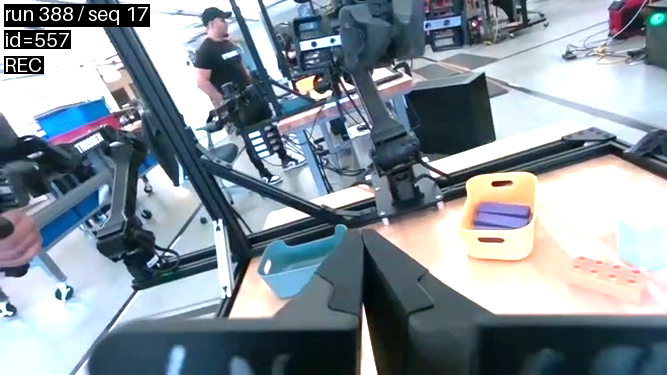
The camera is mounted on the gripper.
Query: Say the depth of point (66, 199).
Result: About 2.98 m
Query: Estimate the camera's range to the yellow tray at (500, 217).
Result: About 0.51 m
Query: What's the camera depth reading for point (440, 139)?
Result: About 2.57 m
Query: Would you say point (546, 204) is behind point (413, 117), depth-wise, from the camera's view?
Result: No
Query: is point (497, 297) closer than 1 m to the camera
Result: Yes
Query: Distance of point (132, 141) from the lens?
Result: About 0.75 m
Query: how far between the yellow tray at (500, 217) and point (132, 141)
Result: About 0.76 m
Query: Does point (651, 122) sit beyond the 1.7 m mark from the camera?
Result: Yes
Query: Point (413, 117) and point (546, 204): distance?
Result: About 2.21 m
